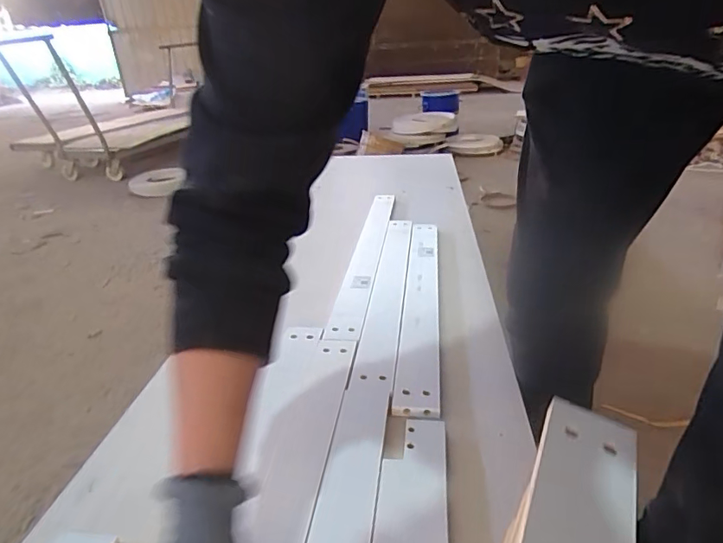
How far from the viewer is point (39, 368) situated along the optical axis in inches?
53.52

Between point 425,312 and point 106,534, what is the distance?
0.60 meters

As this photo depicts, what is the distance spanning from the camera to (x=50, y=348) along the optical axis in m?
1.43

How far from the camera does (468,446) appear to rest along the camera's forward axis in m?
0.64

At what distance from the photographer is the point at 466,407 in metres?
0.70

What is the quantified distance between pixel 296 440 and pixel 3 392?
1.08 metres

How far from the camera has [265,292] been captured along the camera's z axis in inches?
15.92

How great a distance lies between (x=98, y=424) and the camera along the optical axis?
114.6 centimetres

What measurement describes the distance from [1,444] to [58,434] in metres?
0.12

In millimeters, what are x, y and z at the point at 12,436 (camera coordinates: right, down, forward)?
(-799, 377, 1107)

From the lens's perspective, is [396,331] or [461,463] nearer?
[461,463]

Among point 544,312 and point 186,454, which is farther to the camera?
point 544,312

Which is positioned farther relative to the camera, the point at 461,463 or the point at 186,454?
the point at 461,463

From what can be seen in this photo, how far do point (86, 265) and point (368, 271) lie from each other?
4.856 feet

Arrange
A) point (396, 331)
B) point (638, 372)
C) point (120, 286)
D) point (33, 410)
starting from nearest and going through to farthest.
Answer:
point (396, 331)
point (33, 410)
point (638, 372)
point (120, 286)

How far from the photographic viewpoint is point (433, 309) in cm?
93.9

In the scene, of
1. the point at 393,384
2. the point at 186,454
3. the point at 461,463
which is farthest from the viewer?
the point at 393,384

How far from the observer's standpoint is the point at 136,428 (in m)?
0.70

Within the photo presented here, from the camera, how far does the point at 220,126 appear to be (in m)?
0.35

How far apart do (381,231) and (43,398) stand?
3.235ft

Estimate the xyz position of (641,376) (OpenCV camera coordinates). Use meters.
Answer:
(0.859, 0.323, 1.484)

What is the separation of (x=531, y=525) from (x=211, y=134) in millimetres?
347

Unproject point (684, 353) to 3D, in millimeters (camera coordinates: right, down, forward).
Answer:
(967, 245, 1447)
